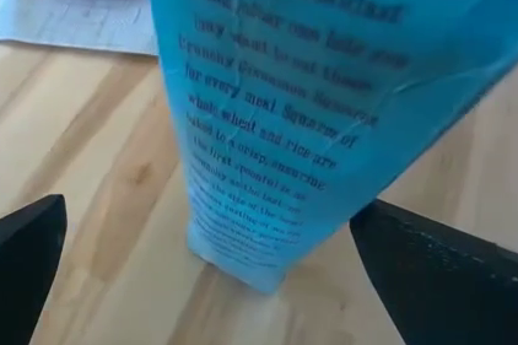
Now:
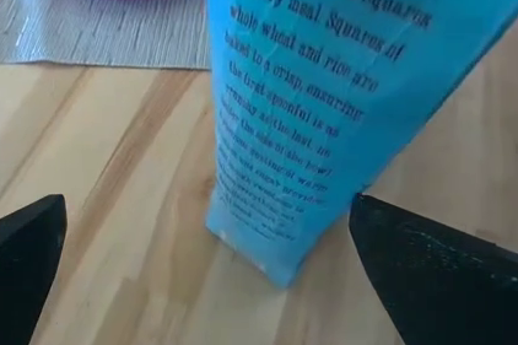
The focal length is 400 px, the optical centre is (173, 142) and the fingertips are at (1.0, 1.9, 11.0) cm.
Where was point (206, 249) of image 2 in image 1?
[132, 233]
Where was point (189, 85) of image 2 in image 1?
[143, 77]
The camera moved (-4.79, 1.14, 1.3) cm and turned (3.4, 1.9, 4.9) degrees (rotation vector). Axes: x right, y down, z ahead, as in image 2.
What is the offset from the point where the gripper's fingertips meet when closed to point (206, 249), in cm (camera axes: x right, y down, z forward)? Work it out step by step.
In image 1: (132, 233)
Lens distortion: small
With the camera's turn undone = (132, 233) rotated by (-3.4, -1.9, -4.9) degrees = (127, 263)
Parallax in x = 127 − 206 = -79 px
Pixels from centre = 127 − 173 = -46 px
Depth = (focal length × move right − pixels from centre × move ahead) ÷ parallax = (400 × (-4.79) − (-46) × 1.3) ÷ (-79) = (-1916 − (-59.8)) ÷ (-79) = -1856.2 ÷ (-79) = 23.5 cm
Right of the camera = (x − centre x) × depth ÷ focal length = (206 − 173) × 23.5 ÷ 400 = 1.9 cm
Down from the camera = (y − centre y) × depth ÷ focal length = (249 − 142) × 23.5 ÷ 400 = 6.3 cm
From the fingertips = (right, down, depth) − fingertips = (1.9, 6.3, 23.5) − (1.0, 1.9, 11.0) = (0.9, 4.4, 12.5) cm
Between the fingers? no
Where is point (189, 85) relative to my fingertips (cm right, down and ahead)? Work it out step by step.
In image 1: (143, 77)
Lens distortion: small
With the camera's turn undone = (143, 77) rotated by (-3.4, -1.9, -4.9) degrees = (125, 104)
Parallax in x = 125 − 189 = -64 px
Pixels from centre = 125 − 173 = -48 px
Depth = (focal length × move right − pixels from centre × move ahead) ÷ parallax = (400 × (-4.79) − (-48) × 1.3) ÷ (-64) = (-1916 − (-62.4)) ÷ (-64) = -1853.6 ÷ (-64) = 29.0 cm
Right of the camera = (x − centre x) × depth ÷ focal length = (189 − 173) × 29.0 ÷ 400 = 1.2 cm
Down from the camera = (y − centre y) × depth ÷ focal length = (85 − 142) × 29.0 ÷ 400 = -4.1 cm
From the fingertips = (right, down, depth) − fingertips = (1.2, -4.1, 29.0) − (1.0, 1.9, 11.0) = (0.2, -6.0, 18.0) cm
Between the fingers? no
